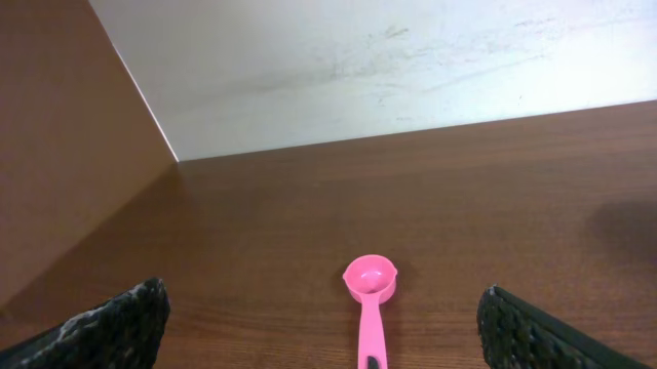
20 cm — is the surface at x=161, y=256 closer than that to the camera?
no
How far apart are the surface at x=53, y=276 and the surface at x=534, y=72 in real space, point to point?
approximately 76.8 cm
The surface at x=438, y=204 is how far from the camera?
approximately 39.9 cm
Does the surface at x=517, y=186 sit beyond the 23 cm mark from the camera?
yes
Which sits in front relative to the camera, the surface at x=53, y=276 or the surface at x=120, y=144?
the surface at x=53, y=276
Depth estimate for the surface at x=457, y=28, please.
approximately 51.0 cm
